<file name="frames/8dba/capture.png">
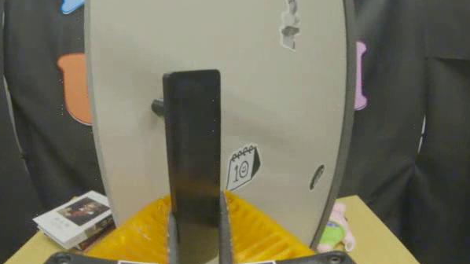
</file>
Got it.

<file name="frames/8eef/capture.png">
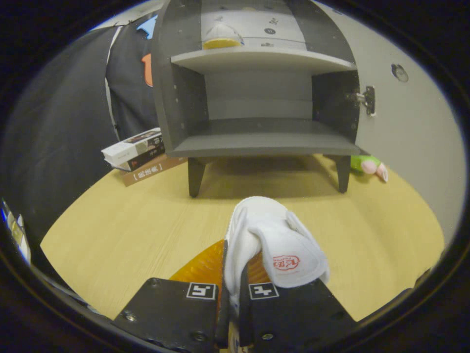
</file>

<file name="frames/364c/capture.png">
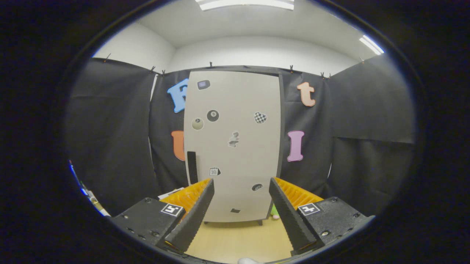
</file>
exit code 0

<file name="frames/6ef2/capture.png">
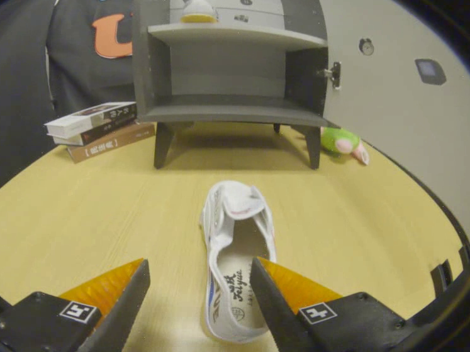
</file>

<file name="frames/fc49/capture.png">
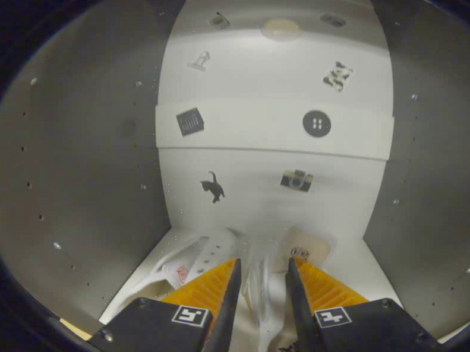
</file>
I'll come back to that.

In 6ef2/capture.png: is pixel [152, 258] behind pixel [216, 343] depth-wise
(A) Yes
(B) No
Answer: A
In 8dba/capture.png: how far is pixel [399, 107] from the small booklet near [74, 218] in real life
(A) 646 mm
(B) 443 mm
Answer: A
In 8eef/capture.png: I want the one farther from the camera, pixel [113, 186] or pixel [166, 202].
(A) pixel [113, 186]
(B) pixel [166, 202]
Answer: A
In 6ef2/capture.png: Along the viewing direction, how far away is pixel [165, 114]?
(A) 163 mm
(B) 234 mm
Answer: A
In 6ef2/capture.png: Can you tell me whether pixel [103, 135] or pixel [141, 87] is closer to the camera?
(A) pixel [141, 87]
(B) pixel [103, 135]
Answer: A
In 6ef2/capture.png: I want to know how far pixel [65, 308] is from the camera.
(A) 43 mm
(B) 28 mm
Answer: A
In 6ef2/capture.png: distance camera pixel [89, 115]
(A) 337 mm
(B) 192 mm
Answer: B
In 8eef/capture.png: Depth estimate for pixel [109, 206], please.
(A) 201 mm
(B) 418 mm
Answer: A
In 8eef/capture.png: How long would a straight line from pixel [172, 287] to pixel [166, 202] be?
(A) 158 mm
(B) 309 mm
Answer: A
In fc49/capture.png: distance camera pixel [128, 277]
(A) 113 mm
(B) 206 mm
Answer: B
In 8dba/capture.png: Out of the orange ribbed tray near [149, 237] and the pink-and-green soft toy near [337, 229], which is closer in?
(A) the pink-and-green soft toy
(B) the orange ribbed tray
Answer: B
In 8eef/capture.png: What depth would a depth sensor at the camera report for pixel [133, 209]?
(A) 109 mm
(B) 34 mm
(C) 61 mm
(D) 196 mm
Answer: D
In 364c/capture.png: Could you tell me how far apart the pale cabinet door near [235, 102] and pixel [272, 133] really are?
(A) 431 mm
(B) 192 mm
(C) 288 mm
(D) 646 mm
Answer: B
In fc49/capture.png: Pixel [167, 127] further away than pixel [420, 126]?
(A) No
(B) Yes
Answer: B
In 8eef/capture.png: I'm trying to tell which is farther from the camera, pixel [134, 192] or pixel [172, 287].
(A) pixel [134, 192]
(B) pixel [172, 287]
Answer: A
